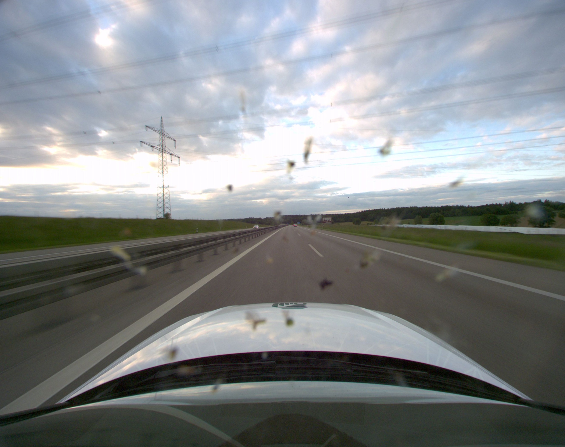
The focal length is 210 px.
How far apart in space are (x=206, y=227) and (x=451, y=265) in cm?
6051

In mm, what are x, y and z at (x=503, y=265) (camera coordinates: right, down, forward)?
(7713, 1495, 7501)

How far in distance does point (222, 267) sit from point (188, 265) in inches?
77.6

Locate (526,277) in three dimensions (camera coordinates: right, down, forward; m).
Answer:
(6.63, 1.50, 5.85)

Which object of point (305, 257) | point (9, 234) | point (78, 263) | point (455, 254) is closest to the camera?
point (78, 263)

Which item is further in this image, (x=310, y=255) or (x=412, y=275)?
(x=310, y=255)

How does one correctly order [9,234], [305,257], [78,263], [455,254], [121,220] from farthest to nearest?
1. [121,220]
2. [9,234]
3. [455,254]
4. [305,257]
5. [78,263]

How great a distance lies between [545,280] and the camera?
5510 mm

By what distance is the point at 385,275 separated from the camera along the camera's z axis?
610cm

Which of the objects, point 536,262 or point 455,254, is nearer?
point 536,262

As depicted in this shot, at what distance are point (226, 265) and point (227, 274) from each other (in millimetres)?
1521

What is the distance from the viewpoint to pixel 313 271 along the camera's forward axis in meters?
6.68

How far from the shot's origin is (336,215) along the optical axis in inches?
2488

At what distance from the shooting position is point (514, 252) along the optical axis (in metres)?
9.92

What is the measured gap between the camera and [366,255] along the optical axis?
33.0 feet

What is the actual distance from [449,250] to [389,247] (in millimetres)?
2953

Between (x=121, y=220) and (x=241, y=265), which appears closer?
(x=241, y=265)

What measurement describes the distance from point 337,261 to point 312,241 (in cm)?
956

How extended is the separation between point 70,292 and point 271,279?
12.9ft

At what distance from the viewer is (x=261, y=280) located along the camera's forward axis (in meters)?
5.83

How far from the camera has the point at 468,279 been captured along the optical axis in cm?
556

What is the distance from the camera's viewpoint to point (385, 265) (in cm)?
756

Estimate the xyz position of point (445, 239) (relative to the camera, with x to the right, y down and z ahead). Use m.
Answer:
(10.96, 1.14, 14.53)
